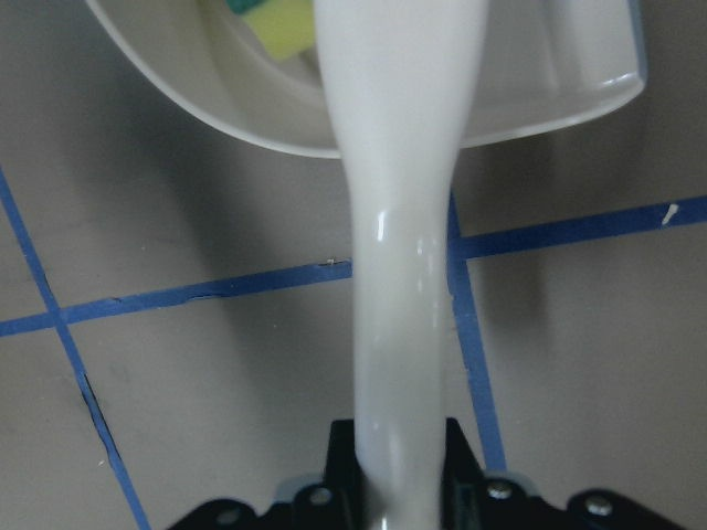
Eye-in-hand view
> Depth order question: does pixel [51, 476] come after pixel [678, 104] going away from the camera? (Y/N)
Y
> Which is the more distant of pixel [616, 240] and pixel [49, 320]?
pixel [49, 320]
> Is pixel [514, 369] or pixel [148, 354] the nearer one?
pixel [514, 369]
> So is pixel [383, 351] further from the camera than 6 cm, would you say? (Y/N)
Y
